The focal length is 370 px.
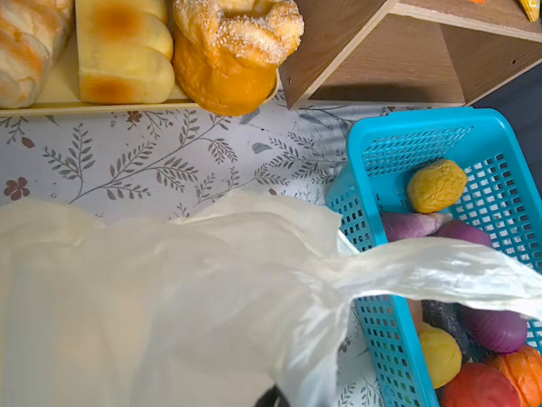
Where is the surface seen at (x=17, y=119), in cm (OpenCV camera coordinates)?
(-20.3, -6.4, 31.4)

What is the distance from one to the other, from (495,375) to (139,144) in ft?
1.349

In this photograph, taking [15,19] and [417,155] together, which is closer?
[15,19]

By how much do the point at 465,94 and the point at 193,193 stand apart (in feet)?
1.474

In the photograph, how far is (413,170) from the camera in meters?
0.482

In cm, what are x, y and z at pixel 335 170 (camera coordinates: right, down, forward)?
(7.8, -3.7, 43.6)

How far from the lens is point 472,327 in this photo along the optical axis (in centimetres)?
41.2

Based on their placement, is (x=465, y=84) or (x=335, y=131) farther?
(x=465, y=84)

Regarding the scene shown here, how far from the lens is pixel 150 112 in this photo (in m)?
0.362

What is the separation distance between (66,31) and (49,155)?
9.8cm

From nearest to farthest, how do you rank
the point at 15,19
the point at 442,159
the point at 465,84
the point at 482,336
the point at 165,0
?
the point at 15,19
the point at 165,0
the point at 482,336
the point at 442,159
the point at 465,84

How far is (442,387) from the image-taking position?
386 millimetres

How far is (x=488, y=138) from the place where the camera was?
17.33 inches

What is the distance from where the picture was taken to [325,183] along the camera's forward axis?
425 millimetres

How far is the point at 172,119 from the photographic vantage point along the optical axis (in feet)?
1.212

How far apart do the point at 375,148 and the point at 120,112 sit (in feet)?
0.815

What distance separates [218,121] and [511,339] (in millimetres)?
390

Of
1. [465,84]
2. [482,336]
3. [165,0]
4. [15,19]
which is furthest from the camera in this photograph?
[465,84]

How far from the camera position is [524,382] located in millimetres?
386

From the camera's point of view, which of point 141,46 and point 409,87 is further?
point 409,87

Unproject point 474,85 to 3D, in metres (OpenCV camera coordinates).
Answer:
(0.311, -0.168, 0.536)

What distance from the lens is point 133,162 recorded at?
344 millimetres

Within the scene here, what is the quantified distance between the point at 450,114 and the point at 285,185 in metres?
0.194
